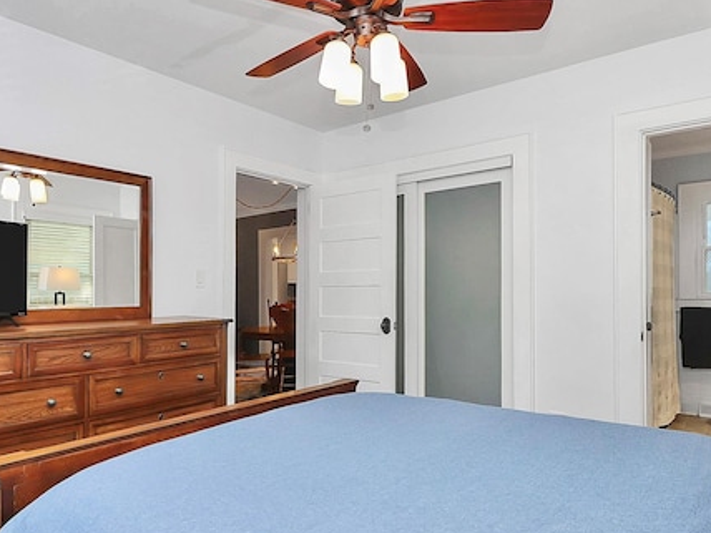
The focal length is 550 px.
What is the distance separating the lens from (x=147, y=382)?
2703 millimetres

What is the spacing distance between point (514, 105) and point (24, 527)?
3445 millimetres

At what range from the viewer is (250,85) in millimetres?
3613

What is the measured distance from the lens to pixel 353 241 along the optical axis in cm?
423

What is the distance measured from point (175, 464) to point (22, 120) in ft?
7.60

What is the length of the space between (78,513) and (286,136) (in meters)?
3.57

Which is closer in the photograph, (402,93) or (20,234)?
(402,93)

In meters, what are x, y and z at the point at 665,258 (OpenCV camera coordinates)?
(2.61, -0.06, 4.80)

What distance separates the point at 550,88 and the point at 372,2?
2097 millimetres

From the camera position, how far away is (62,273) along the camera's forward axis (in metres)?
2.88

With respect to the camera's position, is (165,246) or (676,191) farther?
(676,191)

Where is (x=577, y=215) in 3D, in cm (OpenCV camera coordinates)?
(131, -30, 336)

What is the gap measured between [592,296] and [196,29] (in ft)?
8.64

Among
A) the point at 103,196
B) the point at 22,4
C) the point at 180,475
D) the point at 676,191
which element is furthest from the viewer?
the point at 676,191

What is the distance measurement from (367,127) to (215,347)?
190cm

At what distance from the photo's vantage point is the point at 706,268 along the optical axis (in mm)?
5035

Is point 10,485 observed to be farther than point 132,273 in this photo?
No

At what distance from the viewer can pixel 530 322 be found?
3.49m

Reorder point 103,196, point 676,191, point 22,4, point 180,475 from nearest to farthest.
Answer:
point 180,475, point 22,4, point 103,196, point 676,191

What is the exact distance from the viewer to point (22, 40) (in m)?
2.79

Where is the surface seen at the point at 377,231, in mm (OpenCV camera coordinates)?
(159, -251, 4095)

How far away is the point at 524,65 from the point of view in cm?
341

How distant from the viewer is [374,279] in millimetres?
4076
